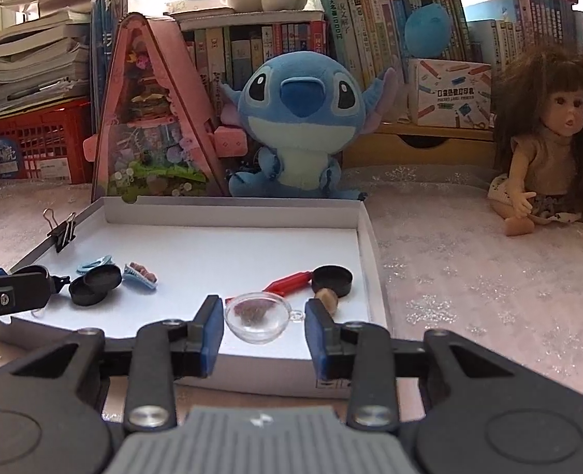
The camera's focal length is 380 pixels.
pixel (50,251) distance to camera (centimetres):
32
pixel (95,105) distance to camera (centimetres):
51
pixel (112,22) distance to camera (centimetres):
45
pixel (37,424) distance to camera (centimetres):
5
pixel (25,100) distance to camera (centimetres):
46
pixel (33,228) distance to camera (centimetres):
41
